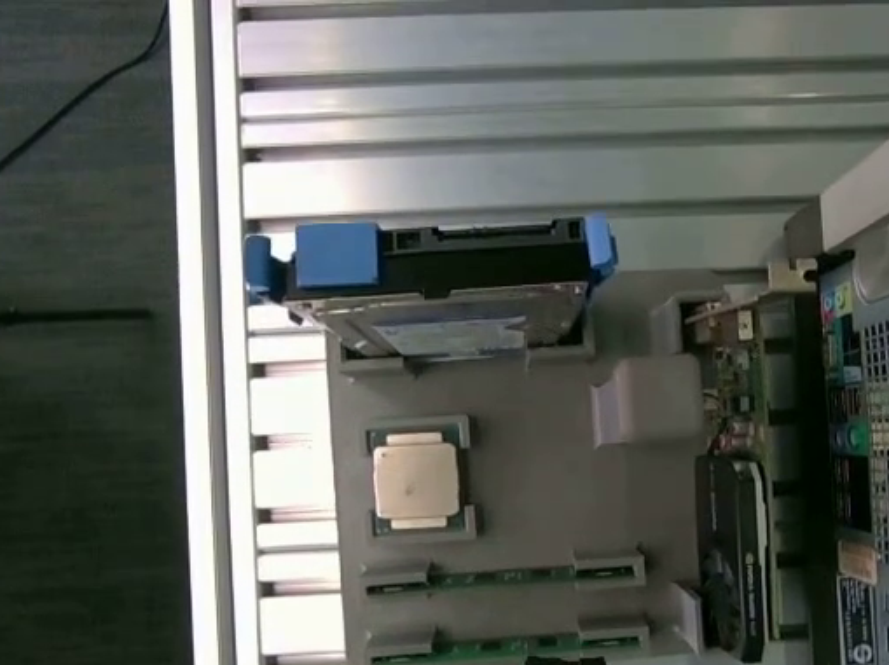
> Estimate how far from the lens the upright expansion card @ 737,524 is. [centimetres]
30.0
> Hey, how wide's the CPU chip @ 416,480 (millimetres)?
43
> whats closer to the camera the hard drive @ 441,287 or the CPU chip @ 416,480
hard drive
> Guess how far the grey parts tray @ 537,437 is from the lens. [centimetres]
37.1
